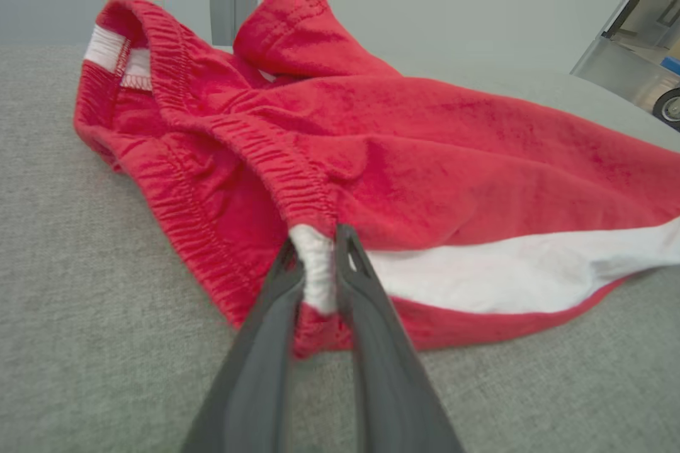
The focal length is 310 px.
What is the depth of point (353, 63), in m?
0.155
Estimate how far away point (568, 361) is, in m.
0.113
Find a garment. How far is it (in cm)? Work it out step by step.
Pixel: (510, 205)
Edges: (80, 81), (601, 299)
Size in pixels = sqrt((601 - 80)^2 + (299 - 81)^2) = 565 px
True size: about 25.9 cm
Distance = focal length * true size / size in pixels = 310 * 25.9 / 565 = 14.2 cm
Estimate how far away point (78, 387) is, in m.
0.080
